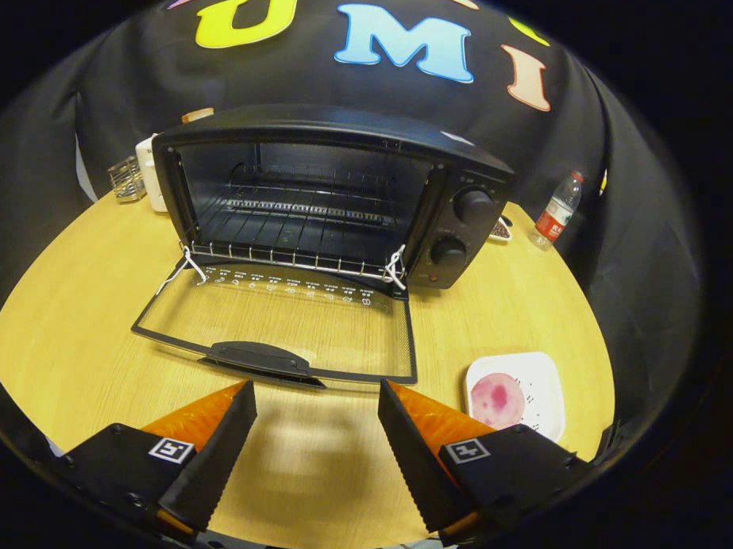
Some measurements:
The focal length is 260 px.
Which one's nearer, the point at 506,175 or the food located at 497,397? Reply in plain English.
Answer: Looking at the point at 506,175 and the food located at 497,397, the camera sits closer to the point at 506,175.
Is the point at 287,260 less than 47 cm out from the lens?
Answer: Yes.
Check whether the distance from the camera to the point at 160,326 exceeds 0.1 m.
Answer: Yes.
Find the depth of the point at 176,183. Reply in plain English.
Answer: The point at 176,183 is at a depth of 17.4 cm.
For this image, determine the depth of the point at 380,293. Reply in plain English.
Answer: Looking through the camera, the point at 380,293 is about 29.4 cm away.
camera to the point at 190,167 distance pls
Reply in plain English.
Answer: From the viewpoint of this photo, the point at 190,167 is 18.3 cm away.
